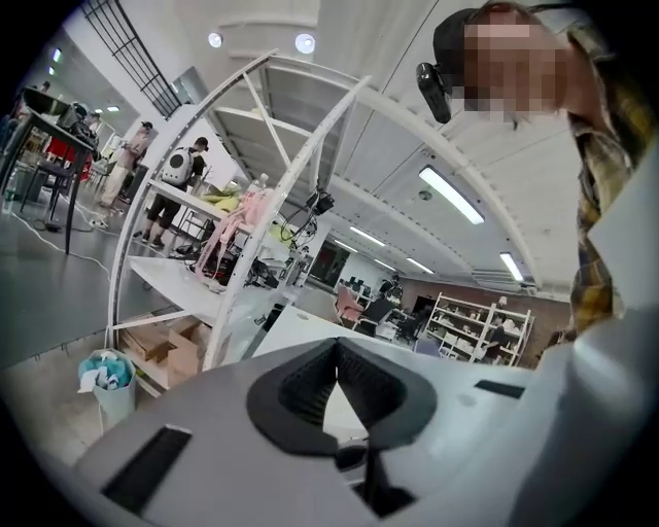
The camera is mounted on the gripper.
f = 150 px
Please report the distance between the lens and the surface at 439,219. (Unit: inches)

Close to 109 inches.

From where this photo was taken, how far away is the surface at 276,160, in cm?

Maybe 77 centimetres.

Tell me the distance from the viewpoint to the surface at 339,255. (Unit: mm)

I'd say 5274 millimetres.

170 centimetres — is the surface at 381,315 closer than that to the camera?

Nope.

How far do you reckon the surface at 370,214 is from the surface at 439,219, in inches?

69 inches or so.

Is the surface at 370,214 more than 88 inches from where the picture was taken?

Yep.

